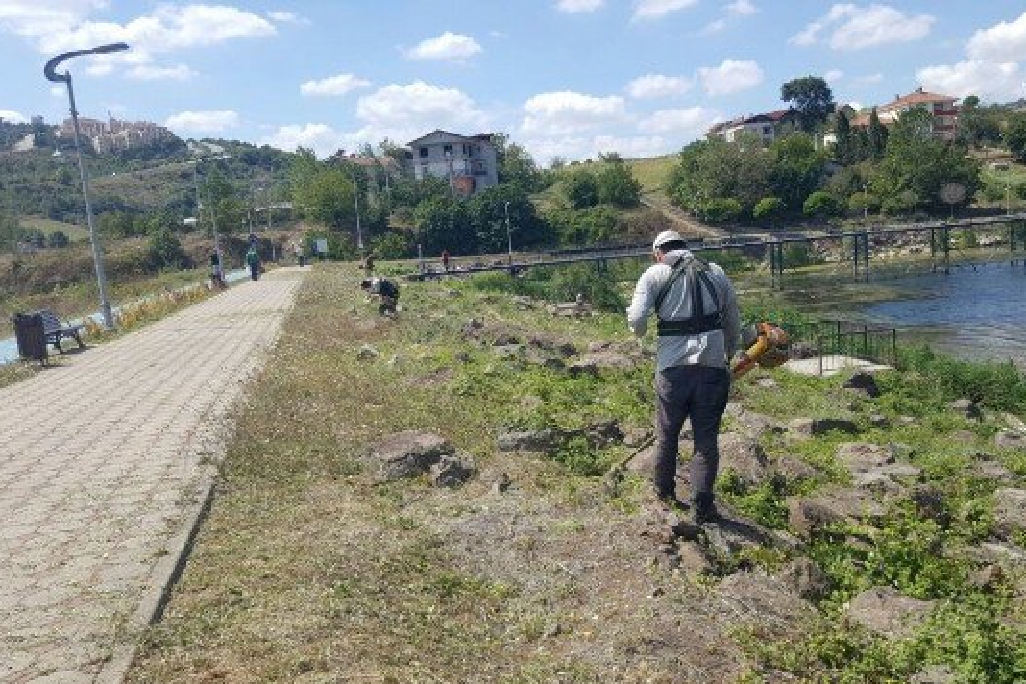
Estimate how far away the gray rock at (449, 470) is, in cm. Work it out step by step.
Edges: (429, 470), (476, 470)
True size ~ 36.5 cm
Size in the image = 476 - 429 = 47 px
Focal length ~ 970 px
Distance = focal length * true size / size in the image = 970 * 36.5 / 47 = 753.3 cm
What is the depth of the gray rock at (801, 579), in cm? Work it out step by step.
Edges: (788, 562), (825, 596)
True size ~ 29.7 cm
Size in the image = sqrt((825 - 788)**2 + (596 - 562)**2) = 50 px
Distance = focal length * true size / size in the image = 970 * 29.7 / 50 = 576.2 cm
